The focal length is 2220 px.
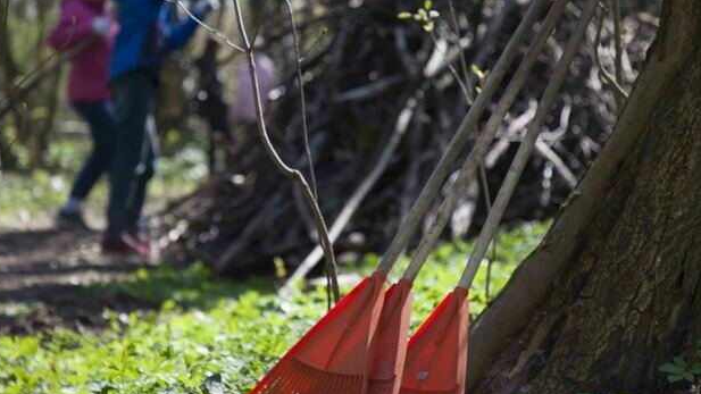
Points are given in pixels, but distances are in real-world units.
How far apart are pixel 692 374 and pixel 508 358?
0.67 meters

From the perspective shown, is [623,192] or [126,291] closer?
[623,192]

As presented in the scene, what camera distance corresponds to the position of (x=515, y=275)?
6677 millimetres

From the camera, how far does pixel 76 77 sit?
1657cm

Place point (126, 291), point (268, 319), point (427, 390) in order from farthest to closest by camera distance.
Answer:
point (126, 291), point (268, 319), point (427, 390)

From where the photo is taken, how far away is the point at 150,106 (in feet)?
48.3

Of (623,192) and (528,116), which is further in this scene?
(528,116)

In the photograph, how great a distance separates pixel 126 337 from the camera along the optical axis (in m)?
9.58

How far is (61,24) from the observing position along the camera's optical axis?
15.6 meters

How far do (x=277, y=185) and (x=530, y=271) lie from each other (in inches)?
341

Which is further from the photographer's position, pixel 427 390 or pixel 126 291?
pixel 126 291

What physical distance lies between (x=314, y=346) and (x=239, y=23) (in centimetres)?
114

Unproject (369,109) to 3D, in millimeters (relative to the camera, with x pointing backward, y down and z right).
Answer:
(-15230, -600, 133)

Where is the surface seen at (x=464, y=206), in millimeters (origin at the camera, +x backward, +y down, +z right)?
(-14415, 59, 738)

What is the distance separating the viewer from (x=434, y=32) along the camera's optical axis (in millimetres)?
15321

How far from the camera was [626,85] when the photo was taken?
1380 centimetres

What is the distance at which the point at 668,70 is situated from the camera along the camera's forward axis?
6.38m

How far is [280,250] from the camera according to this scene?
14.1 m

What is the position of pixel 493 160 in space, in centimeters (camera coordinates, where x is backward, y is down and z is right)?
(-1416, -23, 91)

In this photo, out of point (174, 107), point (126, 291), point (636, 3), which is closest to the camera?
point (126, 291)

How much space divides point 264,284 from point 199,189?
12.1 feet

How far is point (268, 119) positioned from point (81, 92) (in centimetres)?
157

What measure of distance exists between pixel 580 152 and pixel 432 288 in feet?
20.3
